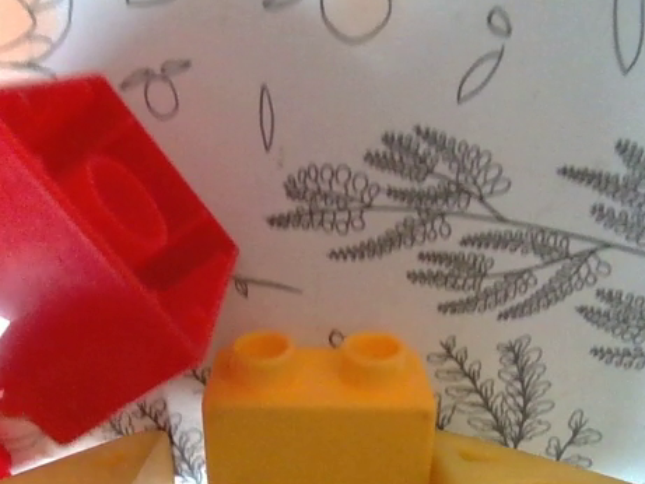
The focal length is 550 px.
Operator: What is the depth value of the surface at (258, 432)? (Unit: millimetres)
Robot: 74 mm.
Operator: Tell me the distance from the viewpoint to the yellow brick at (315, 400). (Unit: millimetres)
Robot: 74 mm.
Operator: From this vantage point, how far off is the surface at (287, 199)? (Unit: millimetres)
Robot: 78 mm.
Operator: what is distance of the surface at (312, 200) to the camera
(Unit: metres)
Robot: 0.078 m.
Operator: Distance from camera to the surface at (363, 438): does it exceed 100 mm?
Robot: No.
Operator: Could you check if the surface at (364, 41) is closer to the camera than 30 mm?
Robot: No.
